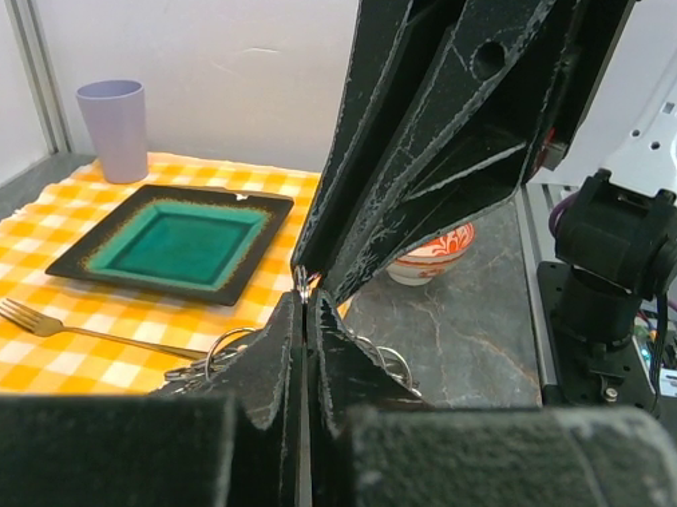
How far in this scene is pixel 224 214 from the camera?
0.634 meters

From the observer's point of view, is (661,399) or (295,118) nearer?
(661,399)

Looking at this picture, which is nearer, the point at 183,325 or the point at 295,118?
the point at 183,325

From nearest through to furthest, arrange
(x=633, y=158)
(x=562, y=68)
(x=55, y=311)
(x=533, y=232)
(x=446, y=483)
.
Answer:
(x=446, y=483)
(x=562, y=68)
(x=633, y=158)
(x=55, y=311)
(x=533, y=232)

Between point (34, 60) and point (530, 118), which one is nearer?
point (530, 118)

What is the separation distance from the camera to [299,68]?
2.349ft

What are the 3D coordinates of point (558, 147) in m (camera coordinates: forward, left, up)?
(0.171, -0.071, 0.034)

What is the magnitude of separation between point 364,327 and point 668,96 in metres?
0.307

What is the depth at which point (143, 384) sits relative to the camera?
0.424m

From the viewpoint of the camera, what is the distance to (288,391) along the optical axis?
3.30 inches

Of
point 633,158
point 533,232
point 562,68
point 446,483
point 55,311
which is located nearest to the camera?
point 446,483

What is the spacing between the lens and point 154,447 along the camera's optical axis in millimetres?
31

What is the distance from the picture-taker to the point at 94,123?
66.8 centimetres

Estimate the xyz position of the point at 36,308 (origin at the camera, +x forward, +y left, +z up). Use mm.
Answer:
(497, 295, -54)

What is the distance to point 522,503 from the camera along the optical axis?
31 mm

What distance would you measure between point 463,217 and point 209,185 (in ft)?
1.930

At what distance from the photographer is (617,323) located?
1.480ft

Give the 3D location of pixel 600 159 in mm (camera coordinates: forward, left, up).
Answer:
(716, -352, 127)

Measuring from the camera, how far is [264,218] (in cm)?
62.5

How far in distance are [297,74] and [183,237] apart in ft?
0.953

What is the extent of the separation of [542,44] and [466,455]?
12.3 centimetres

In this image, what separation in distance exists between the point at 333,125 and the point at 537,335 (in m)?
0.411

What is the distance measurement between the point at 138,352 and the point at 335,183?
0.362 metres
